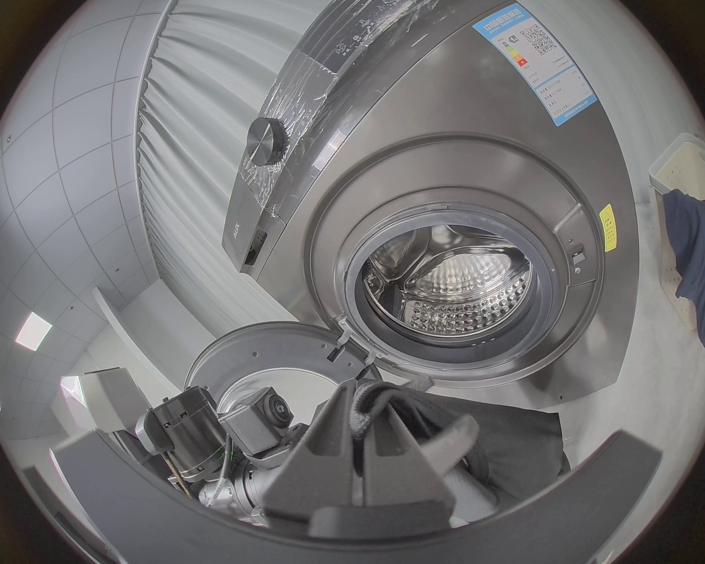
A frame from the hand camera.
Question: Looking at this photo, what's the depth of the spot at pixel [474, 387]? Answer in a sentence.
Answer: The spot at pixel [474, 387] is at a depth of 33.5cm.

Question: Checking: how far is the spot at pixel [317, 163] from the spot at pixel [357, 182]? Answer in a sentence.
Answer: The vector from the spot at pixel [317, 163] to the spot at pixel [357, 182] has a length of 5.0cm.

Question: i need the depth for the spot at pixel [187, 252]
Answer in a sentence.
Answer: The scene depth at the spot at pixel [187, 252] is 161.0cm.

Question: Distance to the spot at pixel [462, 359] exceeds distance to the spot at pixel [452, 201] by how much? Answer in a sentence.
Answer: How much farther the spot at pixel [462, 359] is than the spot at pixel [452, 201] from the camera: 15.9cm.

Question: So how far is the spot at pixel [437, 219] from the spot at pixel [187, 252]? Answer in a sentence.
Answer: The distance separating the spot at pixel [437, 219] and the spot at pixel [187, 252] is roughly 233.3cm.

Question: Measure the straight-line distance from the spot at pixel [462, 359] to the spot at pixel [452, 201]. Answer in a sentence.
Answer: The distance of the spot at pixel [462, 359] from the spot at pixel [452, 201] is about 30.5cm.

Question: depth from camera for the spot at pixel [437, 219]
Answer in a sentence.
Answer: The camera's distance to the spot at pixel [437, 219] comes out to 18.2cm.

